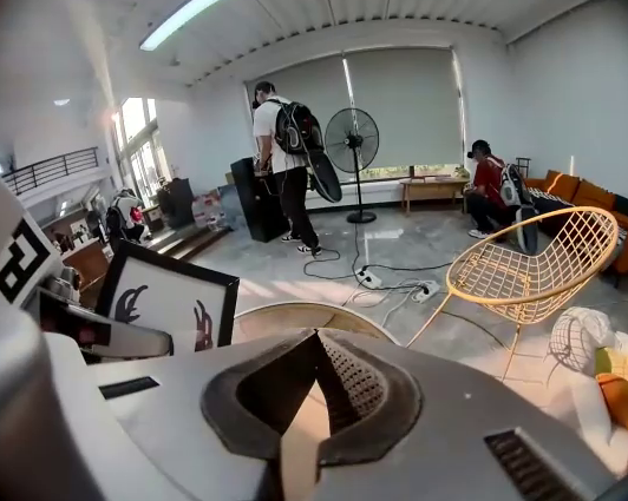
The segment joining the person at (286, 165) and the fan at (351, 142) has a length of 114 centimetres.
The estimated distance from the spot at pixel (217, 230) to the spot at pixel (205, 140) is 189 centimetres.
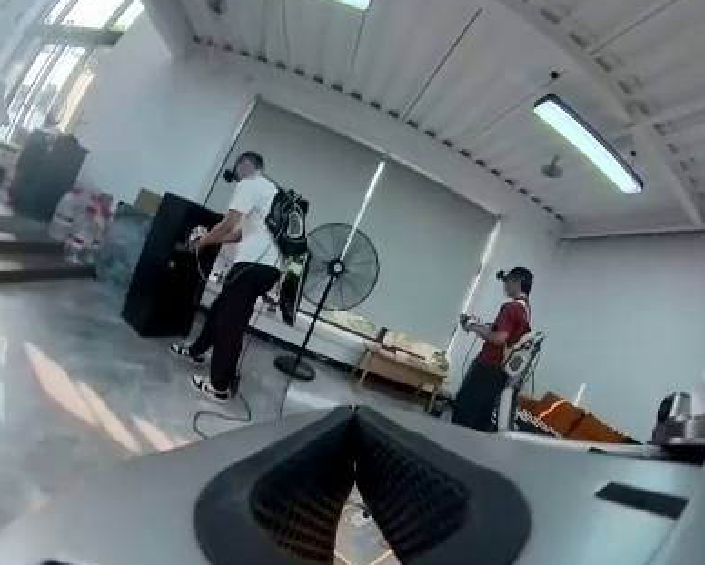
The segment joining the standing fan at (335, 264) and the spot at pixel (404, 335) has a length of 148 centimetres.
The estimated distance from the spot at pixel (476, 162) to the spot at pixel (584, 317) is 234 centimetres.
